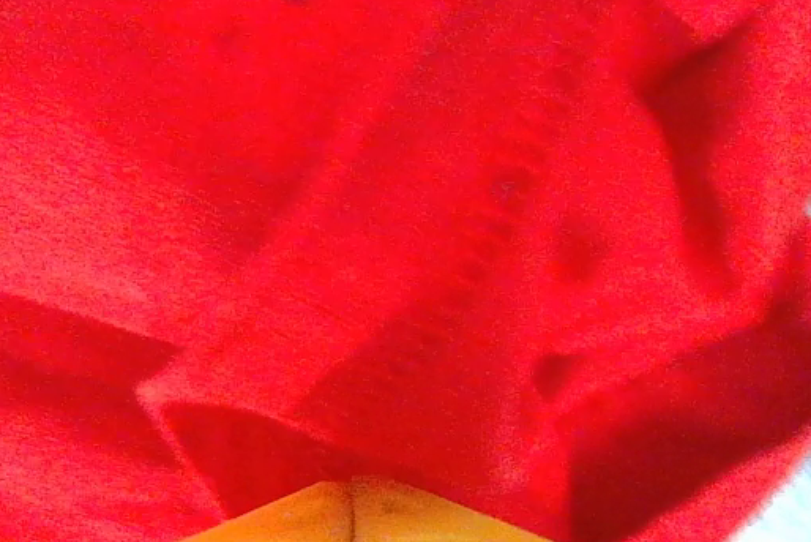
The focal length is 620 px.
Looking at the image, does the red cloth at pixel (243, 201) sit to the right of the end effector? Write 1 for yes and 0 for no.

0

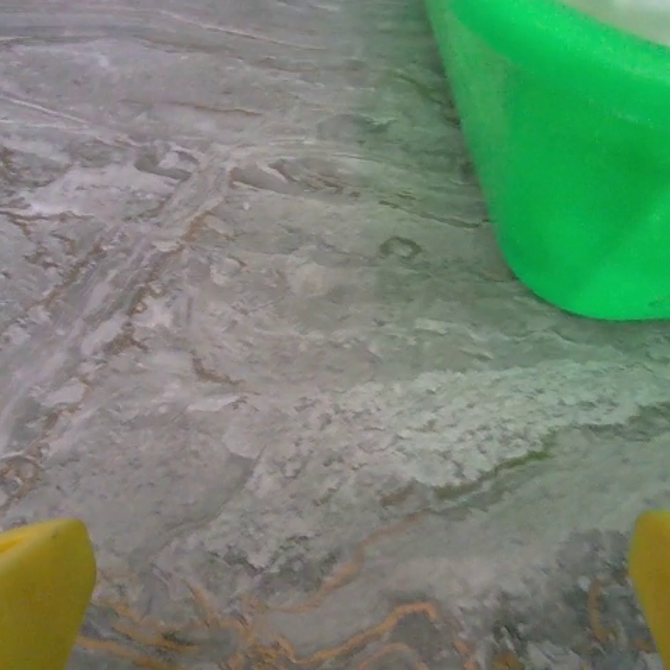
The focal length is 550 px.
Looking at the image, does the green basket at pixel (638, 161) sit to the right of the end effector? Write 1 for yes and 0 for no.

1

